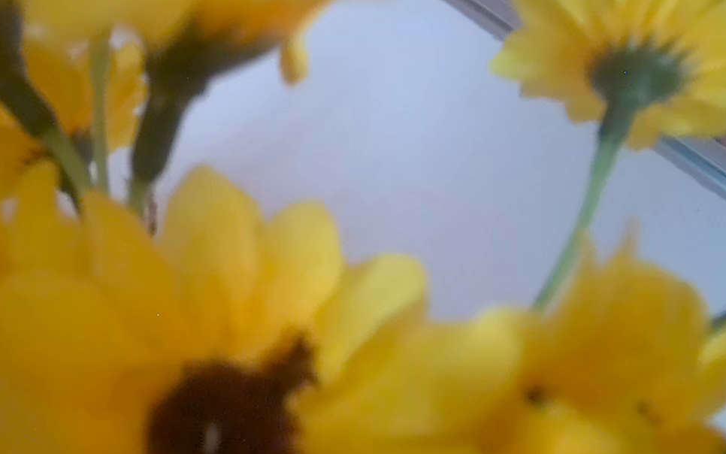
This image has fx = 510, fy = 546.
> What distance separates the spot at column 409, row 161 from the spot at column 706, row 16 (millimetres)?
About 99mm apart.
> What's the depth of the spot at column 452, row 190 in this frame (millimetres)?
Roughly 226mm from the viewpoint.
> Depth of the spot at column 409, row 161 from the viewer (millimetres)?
226mm or so.
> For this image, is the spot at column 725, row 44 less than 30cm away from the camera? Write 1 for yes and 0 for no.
1
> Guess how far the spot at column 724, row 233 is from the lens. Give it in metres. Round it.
Roughly 0.25m from the viewpoint.
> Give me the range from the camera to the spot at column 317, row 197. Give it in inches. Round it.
The depth is 8in.
